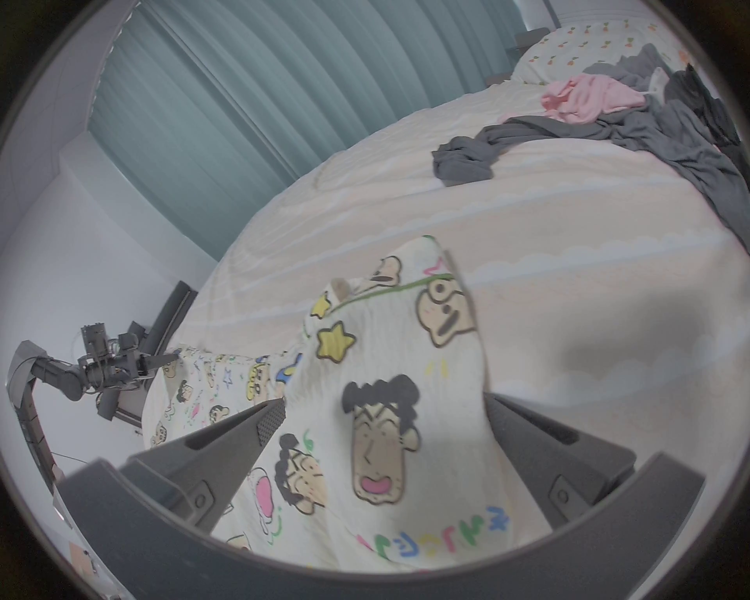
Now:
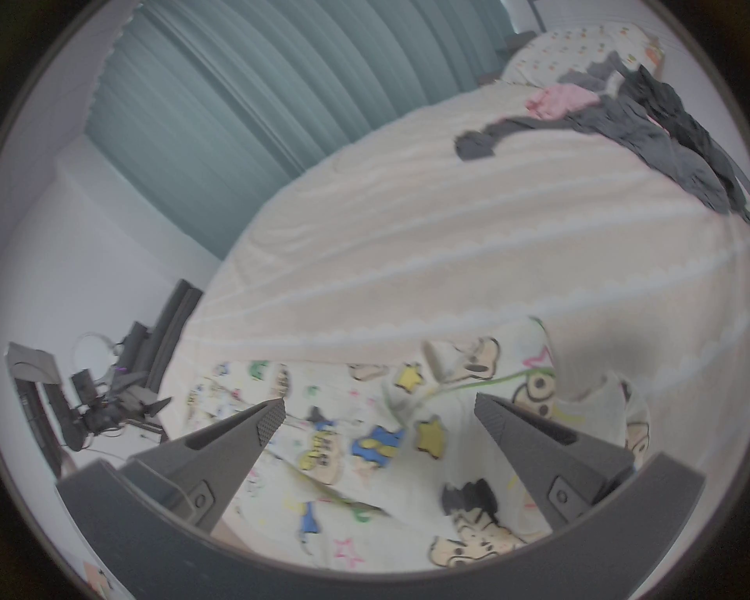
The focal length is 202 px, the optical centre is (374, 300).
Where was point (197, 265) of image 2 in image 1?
[195, 267]
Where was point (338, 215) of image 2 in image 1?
[288, 254]
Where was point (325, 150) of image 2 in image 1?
[321, 157]
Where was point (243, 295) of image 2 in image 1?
[202, 332]
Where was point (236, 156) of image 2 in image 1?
[231, 162]
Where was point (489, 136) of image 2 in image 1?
[488, 146]
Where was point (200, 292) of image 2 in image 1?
[196, 294]
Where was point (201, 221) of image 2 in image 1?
[200, 225]
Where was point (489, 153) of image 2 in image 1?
[484, 174]
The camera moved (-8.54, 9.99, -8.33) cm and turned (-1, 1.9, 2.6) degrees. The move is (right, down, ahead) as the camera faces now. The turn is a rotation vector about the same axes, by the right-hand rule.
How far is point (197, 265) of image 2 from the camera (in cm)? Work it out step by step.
Match in image 1: (195, 267)
Lens distortion: too large to triangulate
Depth ~ 182.7 cm
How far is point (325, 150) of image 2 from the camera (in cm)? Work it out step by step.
Match in image 1: (321, 157)
Lens distortion: too large to triangulate
Depth ~ 118.4 cm
